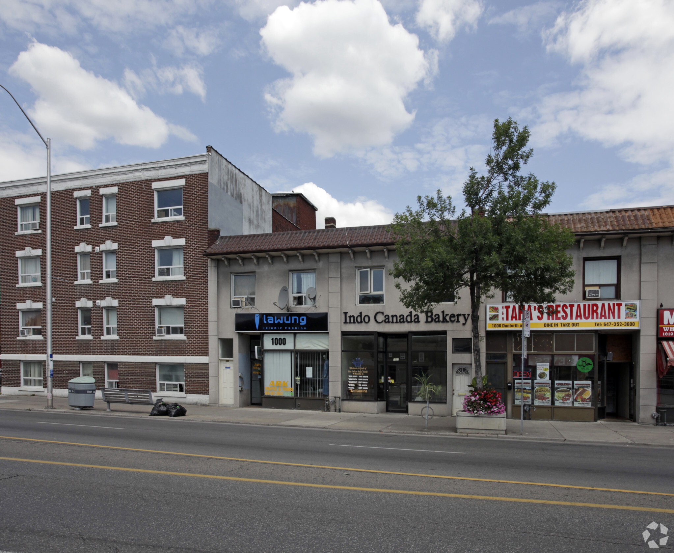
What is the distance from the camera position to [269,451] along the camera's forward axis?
11945 millimetres

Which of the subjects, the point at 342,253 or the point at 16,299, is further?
the point at 16,299

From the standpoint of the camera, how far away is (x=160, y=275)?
24547 millimetres

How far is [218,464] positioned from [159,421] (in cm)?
894

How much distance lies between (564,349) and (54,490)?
645 inches

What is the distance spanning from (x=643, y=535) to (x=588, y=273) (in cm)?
1362

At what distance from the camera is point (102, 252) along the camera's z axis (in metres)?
25.7

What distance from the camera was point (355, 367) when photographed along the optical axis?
2106cm

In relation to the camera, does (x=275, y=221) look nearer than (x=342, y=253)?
No

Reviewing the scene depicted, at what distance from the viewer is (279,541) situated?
604 centimetres

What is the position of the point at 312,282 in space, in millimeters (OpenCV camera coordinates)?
(-1062, 241, 21969)

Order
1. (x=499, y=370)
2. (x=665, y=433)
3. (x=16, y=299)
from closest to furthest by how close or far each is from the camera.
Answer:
(x=665, y=433) < (x=499, y=370) < (x=16, y=299)

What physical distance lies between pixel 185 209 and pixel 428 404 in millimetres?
14183

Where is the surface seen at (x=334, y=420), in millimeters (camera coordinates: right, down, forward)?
(-95, 5195, 18438)

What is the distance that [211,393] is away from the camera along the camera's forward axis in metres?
23.1

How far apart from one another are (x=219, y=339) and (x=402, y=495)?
16.4 metres

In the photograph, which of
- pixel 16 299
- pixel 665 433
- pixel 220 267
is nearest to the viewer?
pixel 665 433

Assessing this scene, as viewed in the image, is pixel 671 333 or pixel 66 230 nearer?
pixel 671 333

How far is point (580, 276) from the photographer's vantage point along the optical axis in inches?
726

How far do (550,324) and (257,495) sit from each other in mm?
13884

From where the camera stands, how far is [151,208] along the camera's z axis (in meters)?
24.7

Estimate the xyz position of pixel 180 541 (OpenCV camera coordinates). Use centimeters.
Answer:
(-185, 314, 605)

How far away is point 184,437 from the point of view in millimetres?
14055
